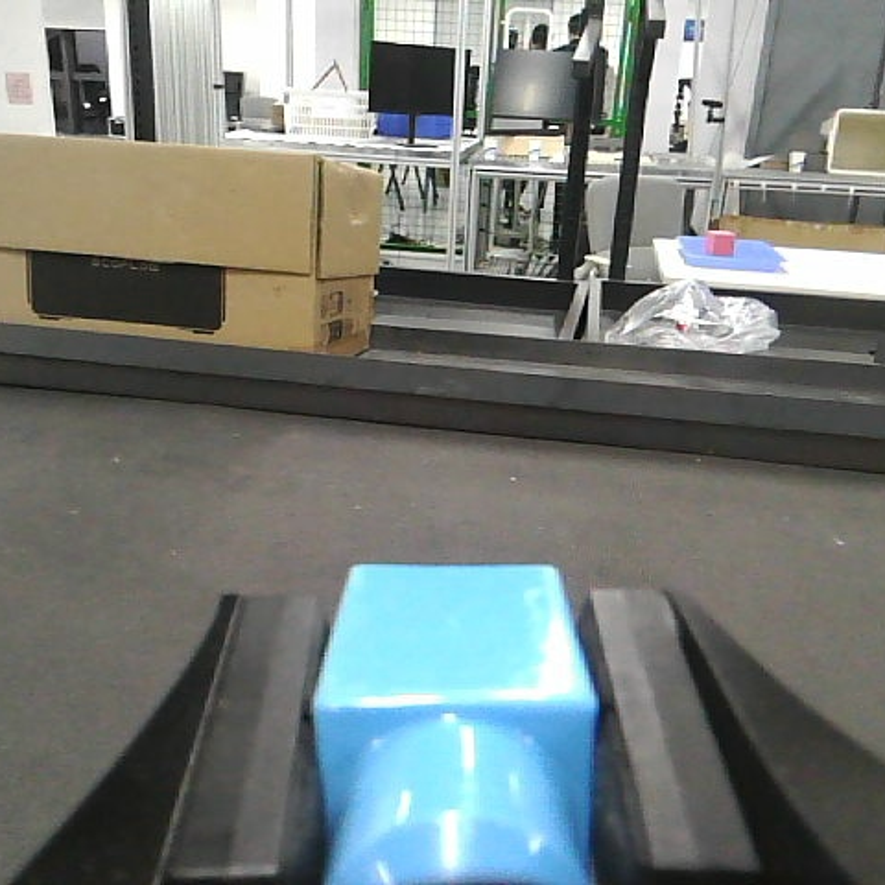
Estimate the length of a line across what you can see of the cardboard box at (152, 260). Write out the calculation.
Actual span: about 21.3 cm
Edge pixels: (147, 334), (162, 145)
Span in the image = sqrt((162 - 147)^2 + (334 - 145)^2) = 190 px
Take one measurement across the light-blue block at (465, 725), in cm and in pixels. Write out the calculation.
Actual span: about 2.7 cm
Edge pixels: (316, 725), (594, 725)
Span in the image = 594 - 316 = 278 px
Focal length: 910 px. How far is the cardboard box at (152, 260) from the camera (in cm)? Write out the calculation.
Distance = focal length * actual span / span in the image = 910 * 21.3 / 190 = 102.0 cm
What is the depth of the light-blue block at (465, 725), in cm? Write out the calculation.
Distance = focal length * actual span / span in the image = 910 * 2.7 / 278 = 8.8 cm
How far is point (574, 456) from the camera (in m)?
0.962
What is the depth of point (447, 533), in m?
0.800
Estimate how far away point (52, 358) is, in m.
1.064
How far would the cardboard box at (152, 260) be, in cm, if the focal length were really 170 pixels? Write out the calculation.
Distance = focal length * actual span / span in the image = 170 * 21.3 / 190 = 19.1 cm
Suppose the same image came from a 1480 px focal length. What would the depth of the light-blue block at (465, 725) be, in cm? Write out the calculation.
Distance = focal length * actual span / span in the image = 1480 * 2.7 / 278 = 14.4 cm
